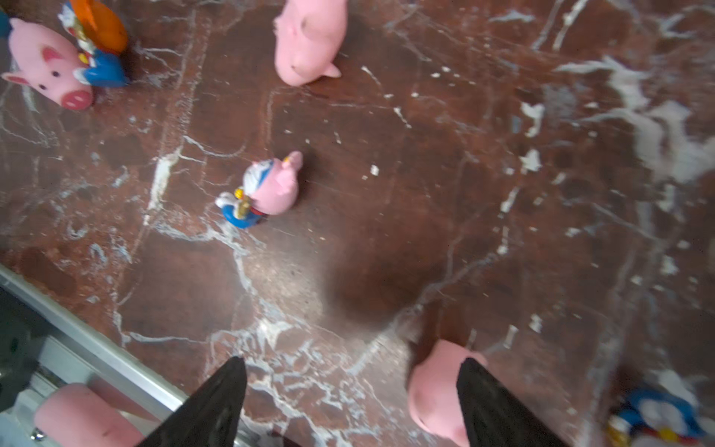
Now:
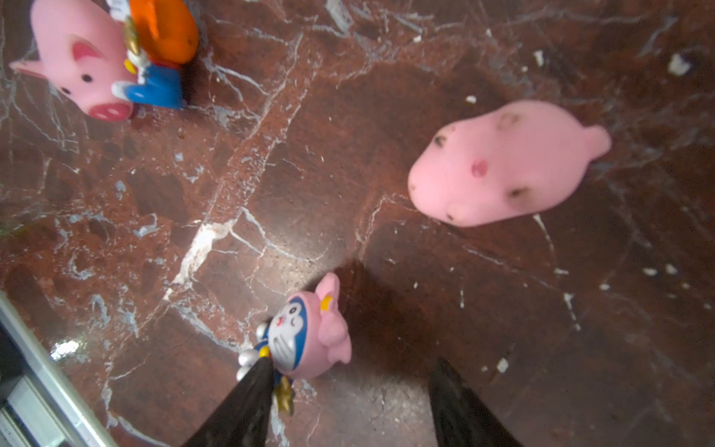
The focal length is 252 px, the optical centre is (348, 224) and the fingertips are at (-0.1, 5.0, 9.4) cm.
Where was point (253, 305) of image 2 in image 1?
[207, 201]
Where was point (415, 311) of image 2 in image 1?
[312, 157]
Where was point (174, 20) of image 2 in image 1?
[106, 18]
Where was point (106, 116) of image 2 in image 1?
[74, 104]
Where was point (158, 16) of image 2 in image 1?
[94, 15]
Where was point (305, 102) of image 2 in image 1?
[207, 51]
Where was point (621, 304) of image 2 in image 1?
[427, 101]
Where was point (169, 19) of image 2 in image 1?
[102, 18]
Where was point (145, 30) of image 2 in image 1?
[87, 25]
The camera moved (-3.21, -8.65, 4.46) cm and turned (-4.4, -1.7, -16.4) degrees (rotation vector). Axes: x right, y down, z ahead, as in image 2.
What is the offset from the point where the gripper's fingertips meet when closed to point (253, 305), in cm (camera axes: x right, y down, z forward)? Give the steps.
Match in image 1: (207, 201)
Lens distortion: small
Corrected for the turn = (207, 201) rotated by (4.4, 1.7, 16.4) degrees = (229, 144)
Parallax in y = 144 - 305 = -161 px
Pixels from centre = 144 - 224 = -80 px
Depth = (focal length * move down - pixels from centre * move ahead) / parallax = (252 * (-8.65) - (-80) * 4.46) / (-161) = (-2179.8 - (-356.8)) / (-161) = -1823 / (-161) = 11.3 cm
Right of the camera ≈ -4.3 cm
Down from the camera ≈ 3.4 cm
From the fingertips = (right, down, depth) - fingertips = (-4.3, 3.4, 11.3) - (-0.1, 5.0, 9.4) = (-4.2, -1.6, 1.9) cm
Is that point where the fingertips would close? no
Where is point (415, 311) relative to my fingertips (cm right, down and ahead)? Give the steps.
Match in image 1: (312, 157)
Lens distortion: small
Corrected for the turn = (312, 157) rotated by (4.4, 1.7, 16.4) degrees = (342, 130)
Parallax in y = 130 - 311 = -181 px
Pixels from centre = 130 - 224 = -94 px
Depth = (focal length * move down - pixels from centre * move ahead) / parallax = (252 * (-8.65) - (-94) * 4.46) / (-181) = (-2179.8 - (-419.24)) / (-181) = -1760.56 / (-181) = 9.7 cm
Right of the camera ≈ 2.6 cm
Down from the camera ≈ 3.1 cm
From the fingertips = (right, down, depth) - fingertips = (2.6, 3.1, 9.7) - (-0.1, 5.0, 9.4) = (2.7, -1.9, 0.3) cm
Is that point where the fingertips would close? maybe
